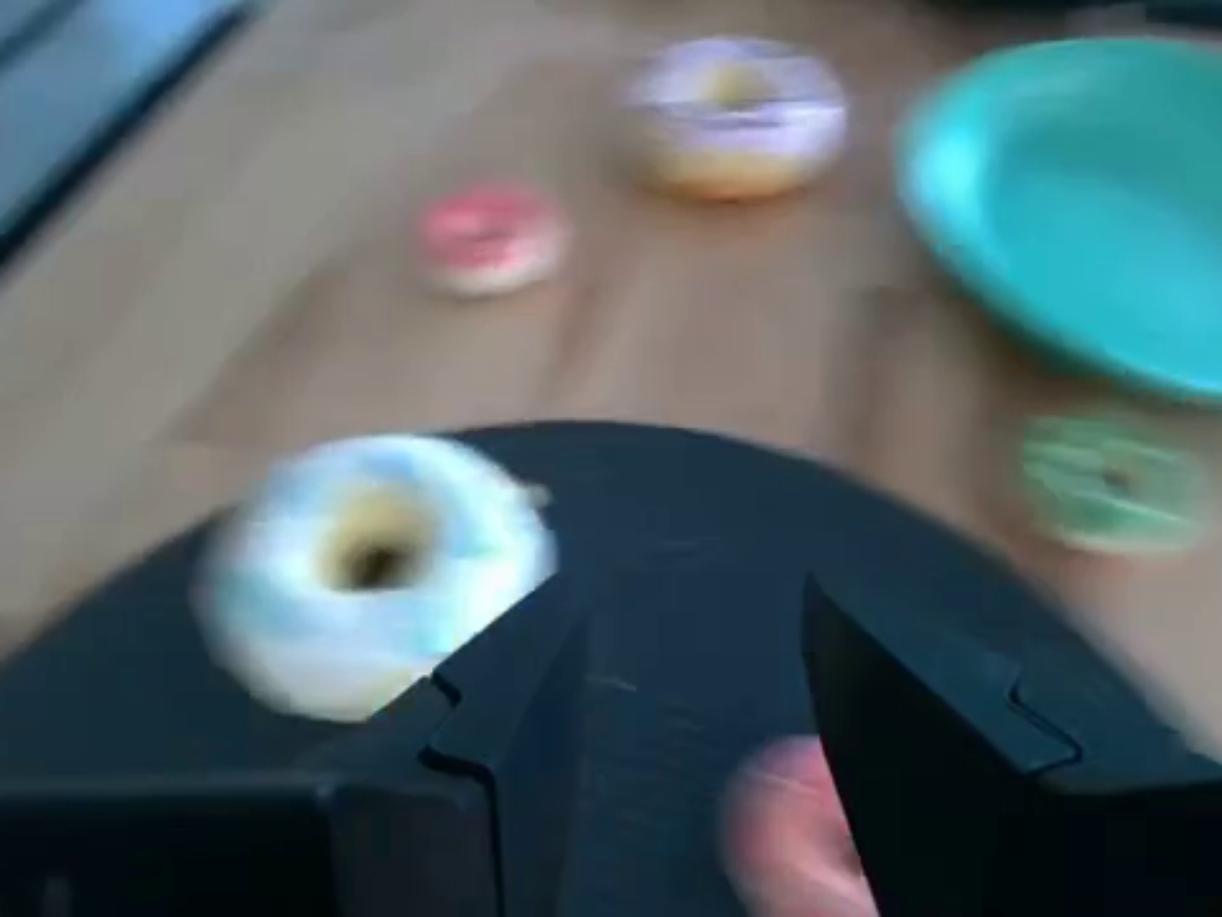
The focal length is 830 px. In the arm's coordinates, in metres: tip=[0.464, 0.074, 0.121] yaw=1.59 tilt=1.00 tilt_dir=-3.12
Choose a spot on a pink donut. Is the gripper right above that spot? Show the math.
Pink donut: at (782, 816)
Where the gripper would land: (678, 812)
Error right in the picture ≈ 0.020 m
Error up in the picture ≈ -0.007 m
Picture right, in the arm's axes = (cos(yaw), sin(yaw)) = (cos(1.59), sin(1.59)) = (-0.019, 1.000)
Picture up, in the arm's axes = (-sin(yaw), cos(yaw)) = (-1.000, -0.019)
Move = error right * picture right + error up * picture up = 0.020 * (-0.019, 1.000) + (-0.007) * (-1.000, -0.019) = (0.007, 0.020) m
Target = tip + move = (0.464, 0.074) + (0.007, 0.020) = (0.471, 0.094) m
Distance to move = sqrt(0.007^2 + 0.020^2) = 0.021 m
Lined up (within 0.02 m)? 0.021 >= 0.02, so no
